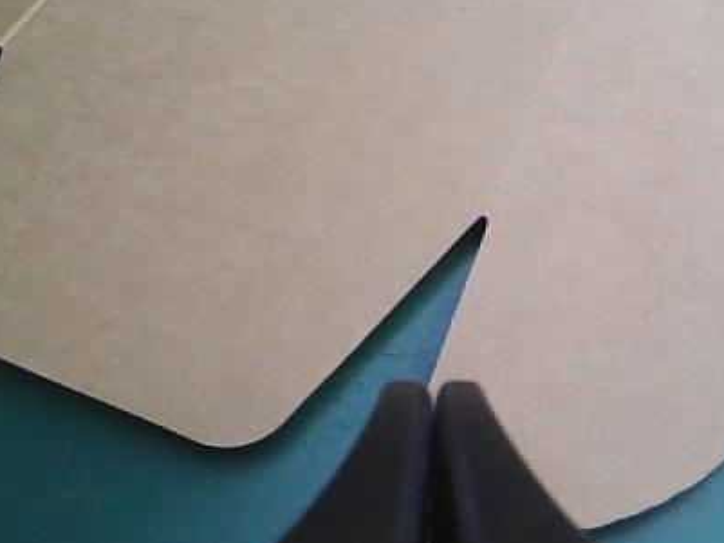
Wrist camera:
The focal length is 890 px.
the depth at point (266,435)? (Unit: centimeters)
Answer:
Approximately 25.2 centimeters.
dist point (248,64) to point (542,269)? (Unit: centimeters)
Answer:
It comes to 12.8 centimeters.
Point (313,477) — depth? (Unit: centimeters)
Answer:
24.7 centimeters from the camera.
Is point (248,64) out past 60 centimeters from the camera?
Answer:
no
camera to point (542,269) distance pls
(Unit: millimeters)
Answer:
Around 275 millimeters.
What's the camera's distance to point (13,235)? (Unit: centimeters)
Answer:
The camera is 28.6 centimeters from point (13,235).
